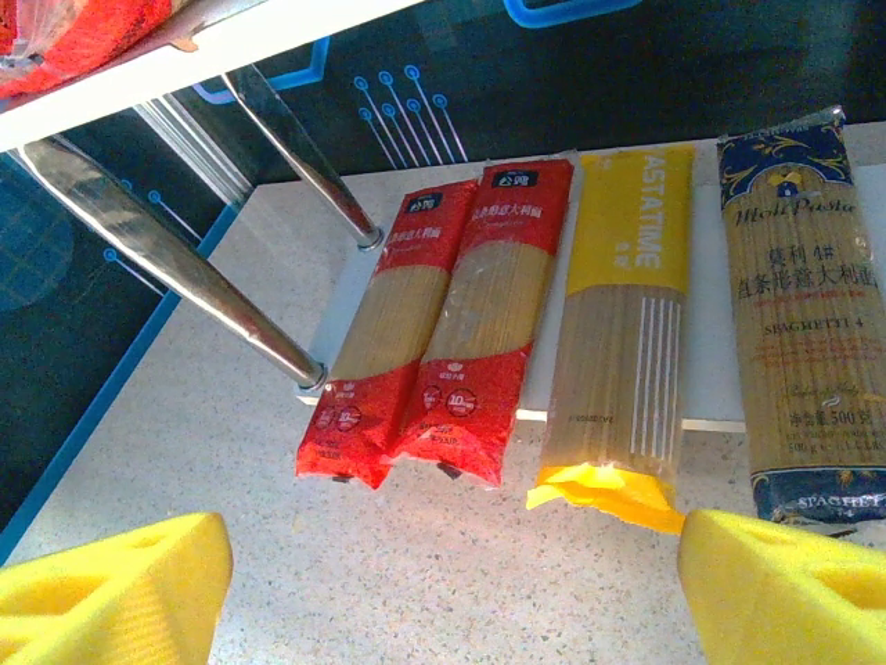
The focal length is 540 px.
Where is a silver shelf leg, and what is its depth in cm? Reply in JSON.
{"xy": [87, 190], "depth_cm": 30.6}
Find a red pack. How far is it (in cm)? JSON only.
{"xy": [357, 414], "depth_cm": 39.5}
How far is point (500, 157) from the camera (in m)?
0.650
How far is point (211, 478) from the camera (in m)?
0.553
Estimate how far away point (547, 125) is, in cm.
58.8
